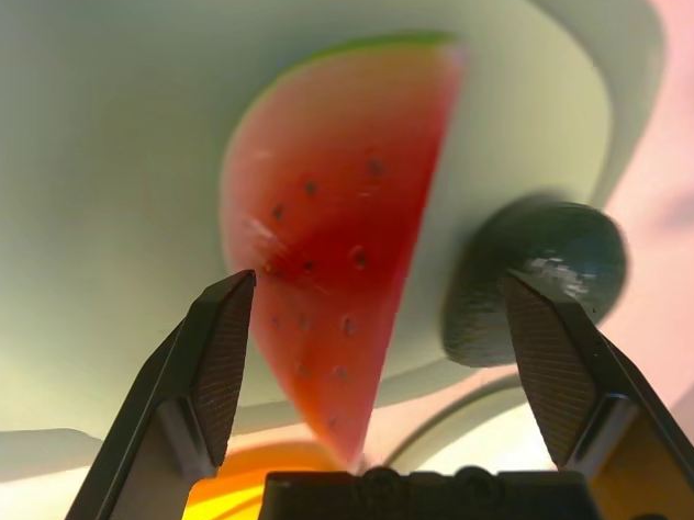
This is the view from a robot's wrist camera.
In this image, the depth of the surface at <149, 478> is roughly 7.4 cm.
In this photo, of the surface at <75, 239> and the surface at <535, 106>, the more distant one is the surface at <535, 106>.
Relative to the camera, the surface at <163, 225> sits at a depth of 13.5 cm.
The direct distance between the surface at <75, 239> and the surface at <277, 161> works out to 6.4 cm.
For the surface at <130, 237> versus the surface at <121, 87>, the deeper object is the surface at <130, 237>.
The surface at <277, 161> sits 12.7 cm from the camera.
